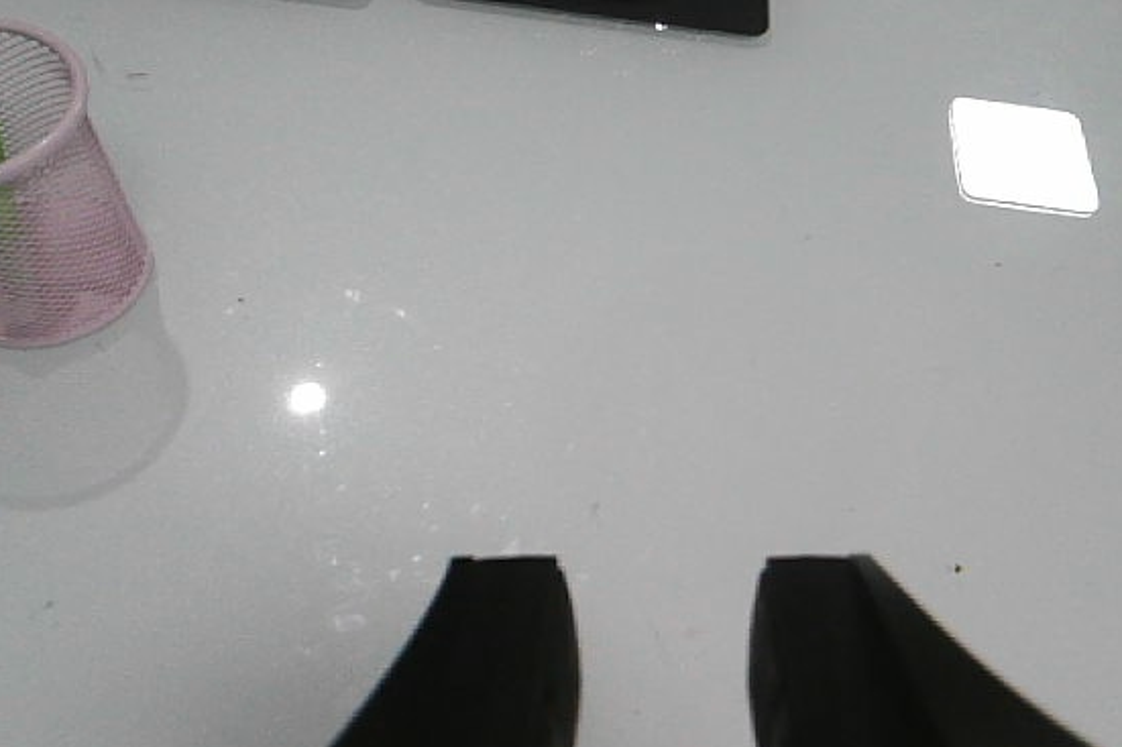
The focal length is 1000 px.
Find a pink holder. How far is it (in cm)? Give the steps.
Pixel: (72, 259)
Edges: (73, 53), (73, 338)
Size in pixels = 338 − 53 = 285 px
Physical size ≈ 11.6 cm
Distance from the camera = focal length × physical size / size in pixels = 1000 × 11.6 / 285 = 40.7 cm
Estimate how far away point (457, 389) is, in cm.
43.0
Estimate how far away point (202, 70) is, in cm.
52.0
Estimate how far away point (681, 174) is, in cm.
51.8
